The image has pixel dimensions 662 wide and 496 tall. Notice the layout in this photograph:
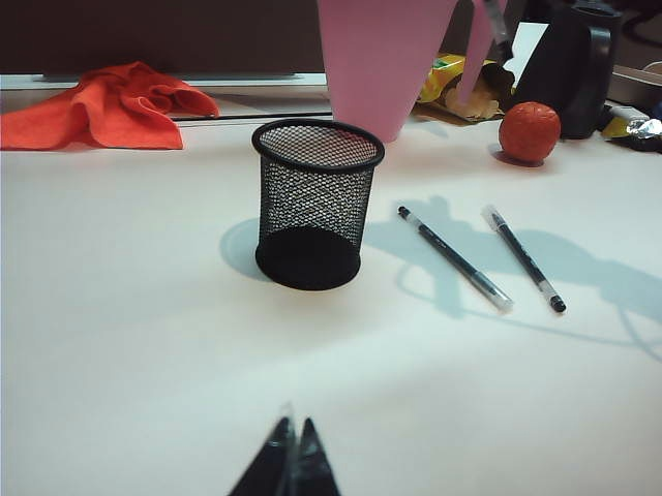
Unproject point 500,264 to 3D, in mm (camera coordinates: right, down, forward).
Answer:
(136, 13, 401)

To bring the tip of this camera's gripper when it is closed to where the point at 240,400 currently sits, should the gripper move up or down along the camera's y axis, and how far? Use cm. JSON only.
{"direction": "down", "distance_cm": 4.5}

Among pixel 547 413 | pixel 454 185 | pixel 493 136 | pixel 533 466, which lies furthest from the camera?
pixel 493 136

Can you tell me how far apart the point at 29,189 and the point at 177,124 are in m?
0.201

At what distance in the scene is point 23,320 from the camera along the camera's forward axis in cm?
28.5

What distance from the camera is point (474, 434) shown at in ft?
0.846

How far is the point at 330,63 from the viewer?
55.3cm

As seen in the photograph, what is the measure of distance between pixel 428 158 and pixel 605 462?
1.303 feet

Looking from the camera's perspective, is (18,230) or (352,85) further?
(352,85)

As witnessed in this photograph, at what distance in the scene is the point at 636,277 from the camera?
16.11 inches

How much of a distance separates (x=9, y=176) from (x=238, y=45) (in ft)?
1.217

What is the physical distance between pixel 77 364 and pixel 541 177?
1.701 ft

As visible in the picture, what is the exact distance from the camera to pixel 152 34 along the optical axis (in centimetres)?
62.1

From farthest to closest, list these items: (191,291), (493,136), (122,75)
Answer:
(493,136), (122,75), (191,291)

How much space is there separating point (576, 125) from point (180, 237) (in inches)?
23.26

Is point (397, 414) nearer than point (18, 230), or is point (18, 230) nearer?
point (397, 414)

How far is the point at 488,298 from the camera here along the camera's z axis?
35.9 centimetres

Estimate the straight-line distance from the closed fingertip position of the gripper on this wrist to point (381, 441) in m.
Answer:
0.167

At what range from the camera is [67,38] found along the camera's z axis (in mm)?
583

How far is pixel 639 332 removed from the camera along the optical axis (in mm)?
348

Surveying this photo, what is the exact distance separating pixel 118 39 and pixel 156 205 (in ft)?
1.077

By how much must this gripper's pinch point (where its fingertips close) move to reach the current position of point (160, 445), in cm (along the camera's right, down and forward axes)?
(-7.8, 5.8, 13.6)

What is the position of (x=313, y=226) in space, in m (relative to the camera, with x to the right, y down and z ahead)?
(-0.018, -0.015, 0.320)

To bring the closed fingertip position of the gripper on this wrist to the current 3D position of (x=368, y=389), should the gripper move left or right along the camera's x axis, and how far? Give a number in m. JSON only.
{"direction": "right", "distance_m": 0.026}

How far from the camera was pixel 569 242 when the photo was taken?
0.446 meters

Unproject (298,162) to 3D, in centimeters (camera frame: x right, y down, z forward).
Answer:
(-2.6, -5.4, 29.0)

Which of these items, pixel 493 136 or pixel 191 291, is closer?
pixel 191 291
